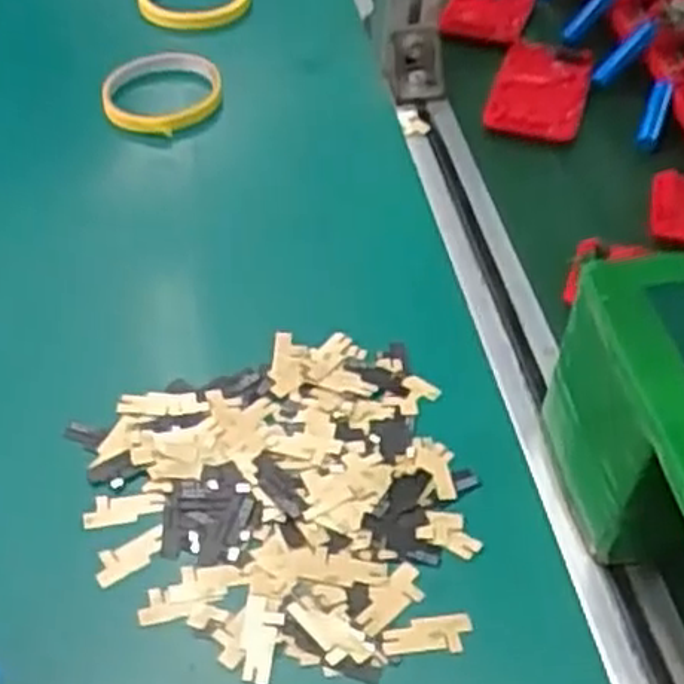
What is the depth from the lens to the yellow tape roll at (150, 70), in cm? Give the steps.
Edges: (100, 94), (222, 94)
Physical size across the line of sight ≈ 8.7 cm
Size in pixels = 222 - 100 = 122 px
Focal length ≈ 1000 px
Distance = focal length × physical size / size in pixels = 1000 × 8.7 / 122 = 71.3 cm
